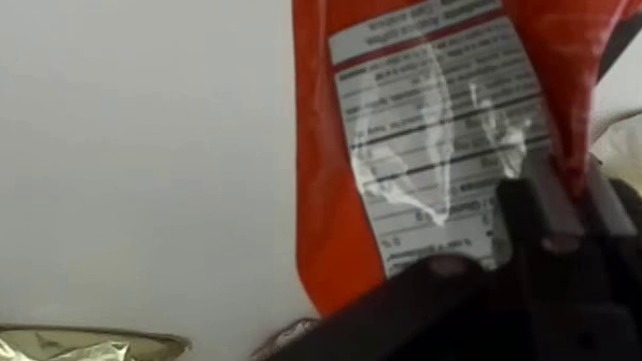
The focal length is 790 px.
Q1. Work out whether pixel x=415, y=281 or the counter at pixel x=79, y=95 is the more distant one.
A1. counter at pixel x=79, y=95

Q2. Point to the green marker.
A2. not in this picture

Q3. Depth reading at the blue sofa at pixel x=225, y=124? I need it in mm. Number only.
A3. not in this picture

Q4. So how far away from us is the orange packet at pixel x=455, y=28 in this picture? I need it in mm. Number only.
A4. 166

